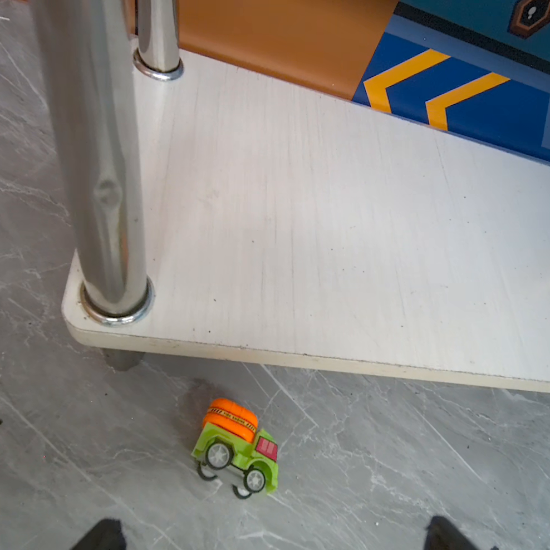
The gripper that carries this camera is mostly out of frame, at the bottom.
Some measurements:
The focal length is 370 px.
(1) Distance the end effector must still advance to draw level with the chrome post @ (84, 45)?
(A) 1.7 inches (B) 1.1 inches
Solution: B
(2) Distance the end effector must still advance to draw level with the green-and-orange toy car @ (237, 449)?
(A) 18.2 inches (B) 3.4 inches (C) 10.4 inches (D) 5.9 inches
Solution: B
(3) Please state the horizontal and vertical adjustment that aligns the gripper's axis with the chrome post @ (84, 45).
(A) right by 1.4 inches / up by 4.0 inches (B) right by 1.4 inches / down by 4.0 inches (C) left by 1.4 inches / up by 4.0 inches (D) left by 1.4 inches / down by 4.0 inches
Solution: C
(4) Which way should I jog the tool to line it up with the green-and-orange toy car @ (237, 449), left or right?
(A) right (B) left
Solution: B
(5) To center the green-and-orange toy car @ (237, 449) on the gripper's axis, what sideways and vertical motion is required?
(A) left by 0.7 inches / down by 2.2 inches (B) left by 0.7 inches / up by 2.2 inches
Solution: A
